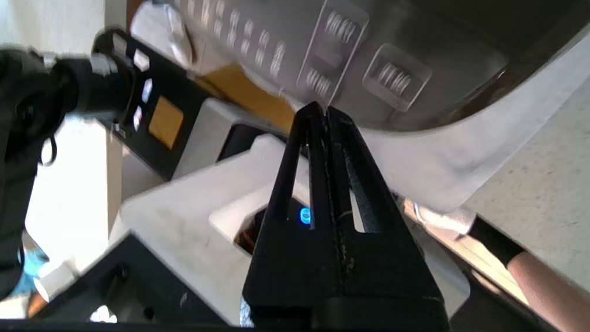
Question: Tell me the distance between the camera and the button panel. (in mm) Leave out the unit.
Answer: 153

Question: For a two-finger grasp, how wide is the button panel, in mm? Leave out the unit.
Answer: 19

